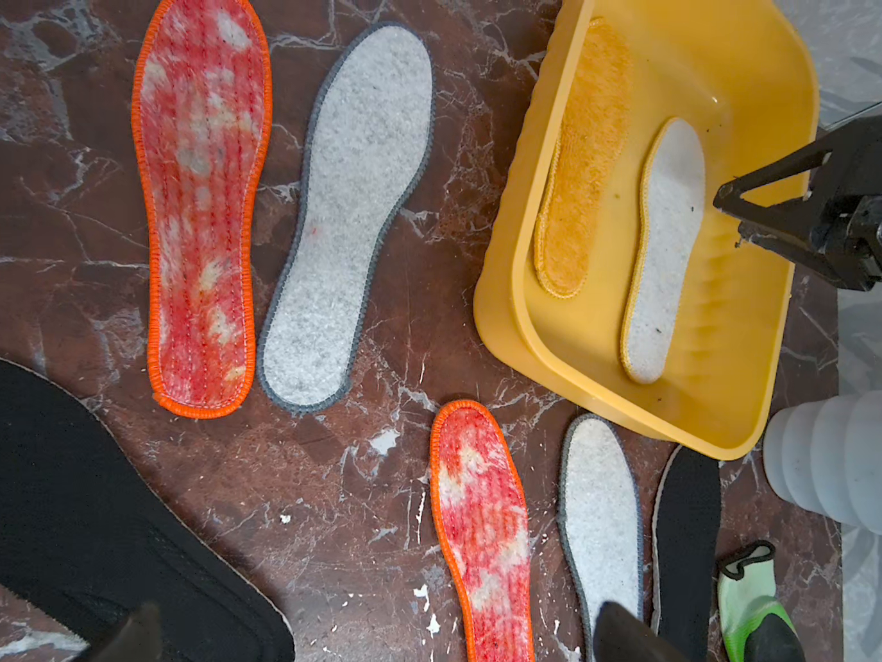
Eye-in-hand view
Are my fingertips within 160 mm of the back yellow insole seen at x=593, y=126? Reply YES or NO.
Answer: NO
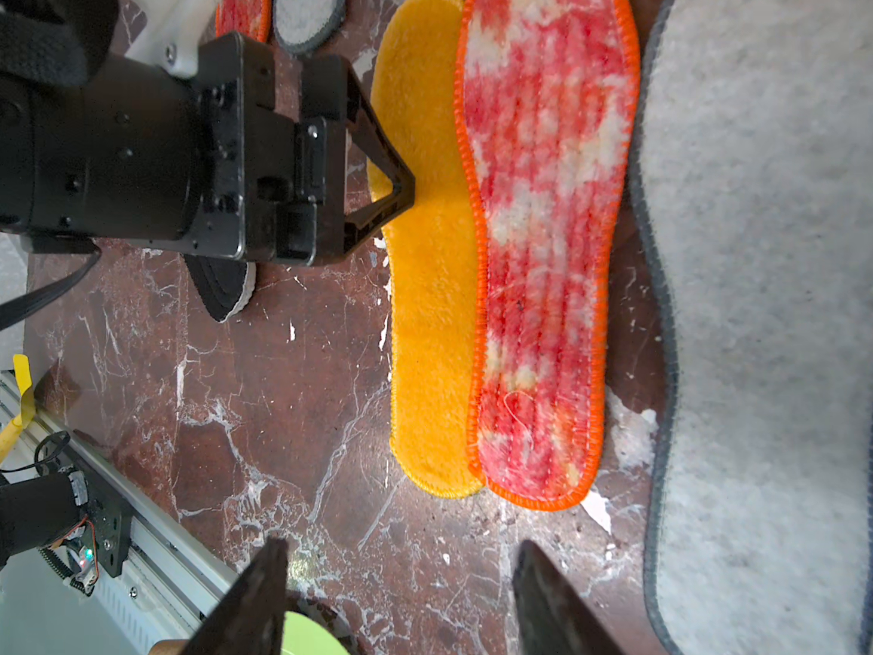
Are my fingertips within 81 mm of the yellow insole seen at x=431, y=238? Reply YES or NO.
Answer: NO
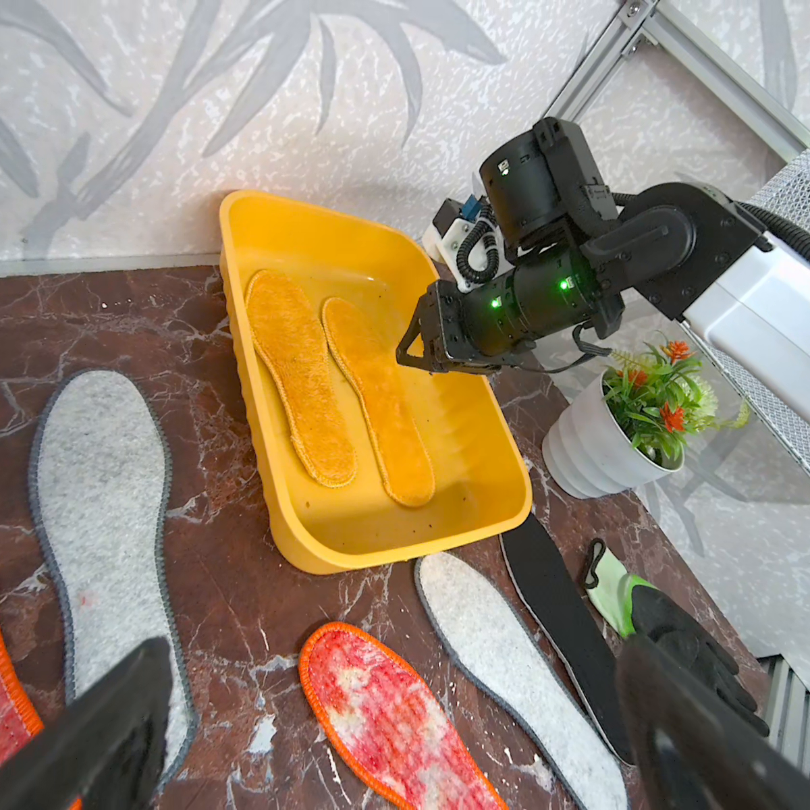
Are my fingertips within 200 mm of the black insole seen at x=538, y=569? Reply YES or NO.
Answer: NO
